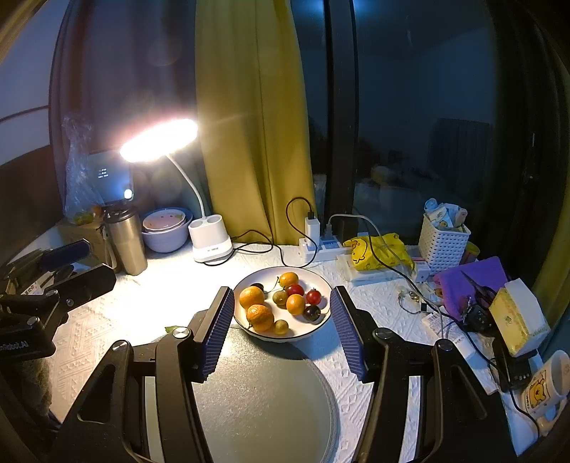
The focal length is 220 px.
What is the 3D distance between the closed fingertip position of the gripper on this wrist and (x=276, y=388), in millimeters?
197

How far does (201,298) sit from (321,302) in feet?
0.74

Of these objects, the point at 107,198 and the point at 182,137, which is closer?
the point at 182,137

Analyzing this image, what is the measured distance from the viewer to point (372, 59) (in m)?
0.37

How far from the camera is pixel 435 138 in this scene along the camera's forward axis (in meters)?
0.47

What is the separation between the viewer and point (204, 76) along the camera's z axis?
345 millimetres

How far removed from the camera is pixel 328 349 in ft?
0.95

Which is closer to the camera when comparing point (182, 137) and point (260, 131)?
point (182, 137)

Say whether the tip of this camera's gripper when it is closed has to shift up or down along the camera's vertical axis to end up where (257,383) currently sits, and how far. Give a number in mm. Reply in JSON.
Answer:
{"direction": "down", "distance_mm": 163}

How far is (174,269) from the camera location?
46.8 cm

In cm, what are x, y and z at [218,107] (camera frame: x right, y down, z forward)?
(-12.8, -25.4, 37.8)

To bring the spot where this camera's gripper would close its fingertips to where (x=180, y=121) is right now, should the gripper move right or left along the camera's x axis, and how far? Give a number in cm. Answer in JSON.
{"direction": "left", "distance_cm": 17.3}

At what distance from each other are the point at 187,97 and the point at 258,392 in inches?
23.15

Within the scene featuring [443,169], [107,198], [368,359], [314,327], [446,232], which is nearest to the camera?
[368,359]

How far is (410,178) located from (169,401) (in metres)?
0.66

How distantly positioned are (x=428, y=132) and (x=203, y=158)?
60.0cm

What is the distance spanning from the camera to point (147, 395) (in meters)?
0.20

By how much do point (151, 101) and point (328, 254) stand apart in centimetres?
59.3

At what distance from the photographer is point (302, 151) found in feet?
1.35

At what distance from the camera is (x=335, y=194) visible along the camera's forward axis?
0.54 metres

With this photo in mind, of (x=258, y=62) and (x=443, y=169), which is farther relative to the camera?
(x=443, y=169)

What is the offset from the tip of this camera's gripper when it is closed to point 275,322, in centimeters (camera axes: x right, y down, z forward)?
(-1.1, 9.8, 18.0)

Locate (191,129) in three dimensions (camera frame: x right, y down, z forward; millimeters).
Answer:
(-156, -178, 323)

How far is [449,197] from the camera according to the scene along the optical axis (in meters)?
0.56

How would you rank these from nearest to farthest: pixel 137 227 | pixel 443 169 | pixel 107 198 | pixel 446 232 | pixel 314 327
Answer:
pixel 314 327, pixel 446 232, pixel 137 227, pixel 107 198, pixel 443 169

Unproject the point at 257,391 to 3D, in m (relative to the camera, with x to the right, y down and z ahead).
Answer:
(-0.033, 0.206, 0.230)

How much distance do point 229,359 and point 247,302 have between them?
9.9 centimetres
